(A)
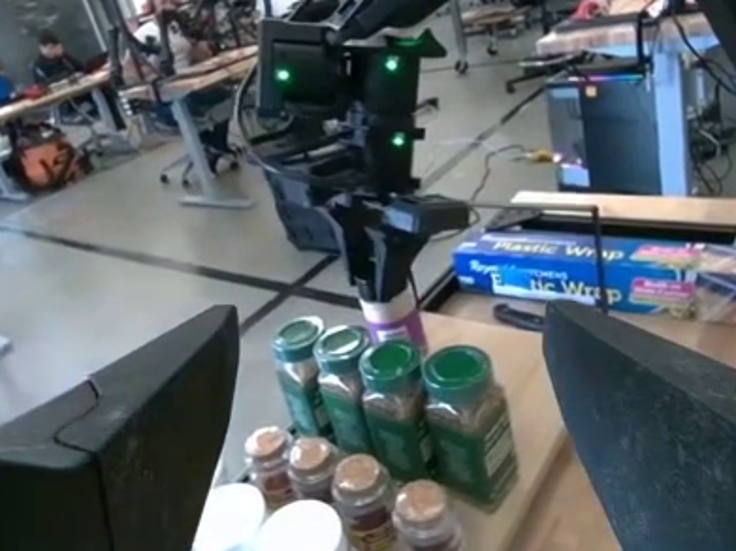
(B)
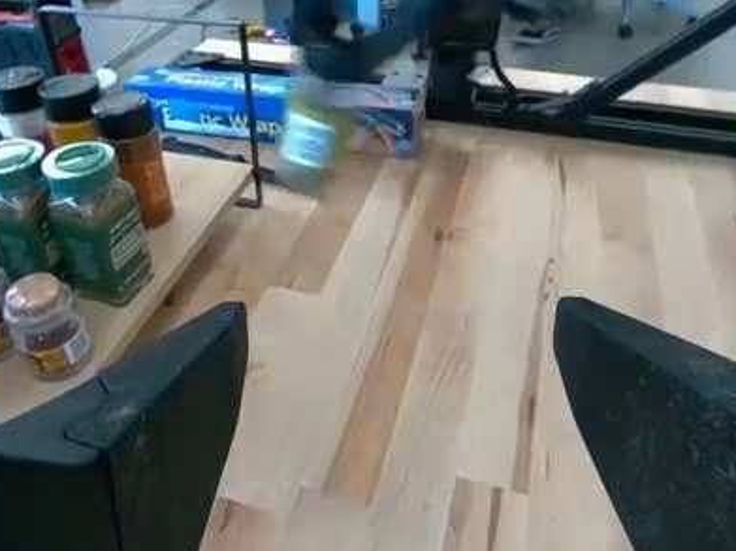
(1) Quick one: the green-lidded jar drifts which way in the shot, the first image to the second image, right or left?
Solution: left
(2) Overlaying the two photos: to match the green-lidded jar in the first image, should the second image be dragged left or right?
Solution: right
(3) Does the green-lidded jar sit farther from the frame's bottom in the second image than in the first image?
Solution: yes
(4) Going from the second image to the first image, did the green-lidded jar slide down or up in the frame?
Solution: down
